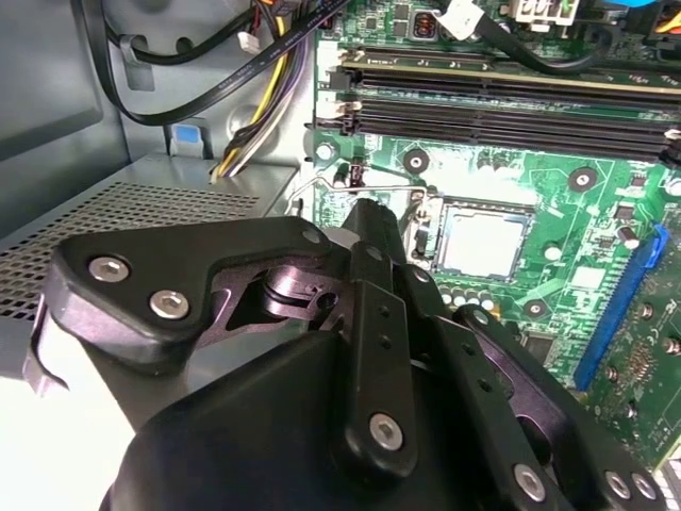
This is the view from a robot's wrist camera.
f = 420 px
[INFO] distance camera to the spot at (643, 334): 7.5 in
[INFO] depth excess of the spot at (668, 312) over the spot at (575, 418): 3.3 in
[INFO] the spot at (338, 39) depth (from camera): 7.0 in
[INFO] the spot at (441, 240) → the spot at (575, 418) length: 5.1 in
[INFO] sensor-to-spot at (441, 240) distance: 8.4 in
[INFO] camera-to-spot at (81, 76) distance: 7.7 in
